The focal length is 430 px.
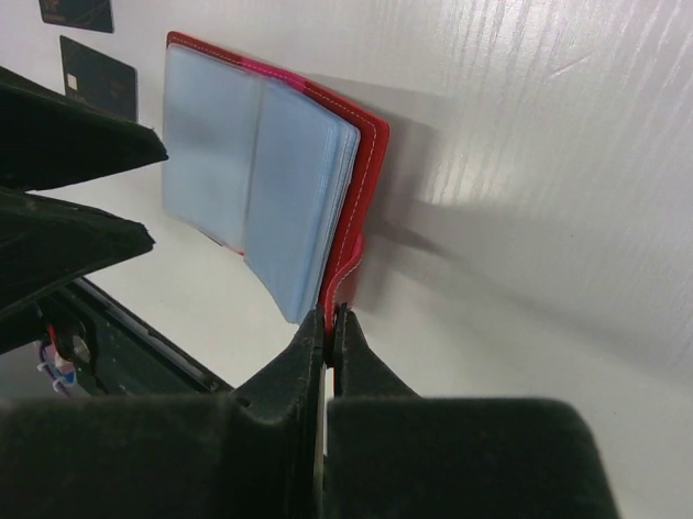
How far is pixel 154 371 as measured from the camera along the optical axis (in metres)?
0.37

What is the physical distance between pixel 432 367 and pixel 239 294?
0.13 meters

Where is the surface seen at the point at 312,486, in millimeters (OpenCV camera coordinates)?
(-5, 36, 68)

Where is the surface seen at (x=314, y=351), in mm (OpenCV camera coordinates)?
(-8, 22, 104)

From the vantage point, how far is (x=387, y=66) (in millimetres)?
168

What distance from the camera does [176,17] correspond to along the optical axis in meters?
0.22

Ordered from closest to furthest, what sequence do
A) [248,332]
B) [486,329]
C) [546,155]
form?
[546,155] → [486,329] → [248,332]

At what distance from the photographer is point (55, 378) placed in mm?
515

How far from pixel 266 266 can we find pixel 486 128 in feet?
0.38

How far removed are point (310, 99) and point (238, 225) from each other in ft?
0.27

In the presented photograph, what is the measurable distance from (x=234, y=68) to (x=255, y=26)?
0.069 ft

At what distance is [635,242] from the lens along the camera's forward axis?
5.45 inches

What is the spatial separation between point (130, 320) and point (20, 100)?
0.26 metres

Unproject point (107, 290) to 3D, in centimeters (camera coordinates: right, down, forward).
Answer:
(-20.6, 2.7, 37.1)

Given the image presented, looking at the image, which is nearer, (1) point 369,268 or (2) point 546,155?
(2) point 546,155

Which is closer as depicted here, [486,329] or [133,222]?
[133,222]

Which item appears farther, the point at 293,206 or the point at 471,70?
the point at 293,206

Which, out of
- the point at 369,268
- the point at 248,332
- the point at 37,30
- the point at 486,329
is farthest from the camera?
the point at 37,30

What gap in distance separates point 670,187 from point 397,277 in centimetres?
10.5

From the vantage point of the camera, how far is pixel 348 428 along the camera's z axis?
0.03m

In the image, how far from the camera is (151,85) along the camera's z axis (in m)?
0.25

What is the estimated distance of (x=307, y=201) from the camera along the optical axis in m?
0.17

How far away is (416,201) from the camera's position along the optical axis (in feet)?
0.59
